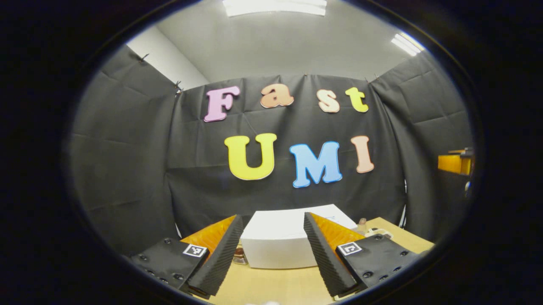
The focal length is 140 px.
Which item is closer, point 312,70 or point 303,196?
point 303,196

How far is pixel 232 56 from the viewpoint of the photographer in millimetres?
1765

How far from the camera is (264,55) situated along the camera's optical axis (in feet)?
5.855

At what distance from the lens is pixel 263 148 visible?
0.898 m

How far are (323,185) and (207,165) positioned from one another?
792 millimetres

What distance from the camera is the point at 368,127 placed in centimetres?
93.6

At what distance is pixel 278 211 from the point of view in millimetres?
672

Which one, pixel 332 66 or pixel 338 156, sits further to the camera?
pixel 332 66

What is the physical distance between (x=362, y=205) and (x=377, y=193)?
175 mm

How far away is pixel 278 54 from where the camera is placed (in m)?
1.749

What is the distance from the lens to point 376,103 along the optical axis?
3.160 ft

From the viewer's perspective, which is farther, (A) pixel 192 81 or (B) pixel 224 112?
(A) pixel 192 81

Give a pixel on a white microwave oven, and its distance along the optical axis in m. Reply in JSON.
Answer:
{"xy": [282, 243], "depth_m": 0.381}

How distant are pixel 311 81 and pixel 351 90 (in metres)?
0.415

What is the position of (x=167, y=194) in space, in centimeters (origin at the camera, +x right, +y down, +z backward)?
(-73.0, 31.7, -70.6)

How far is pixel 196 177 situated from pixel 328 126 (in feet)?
3.423

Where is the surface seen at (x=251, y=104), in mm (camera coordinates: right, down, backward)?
(-159, -448, -1002)

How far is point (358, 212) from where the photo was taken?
76.8cm

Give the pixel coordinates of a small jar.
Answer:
(239, 255)
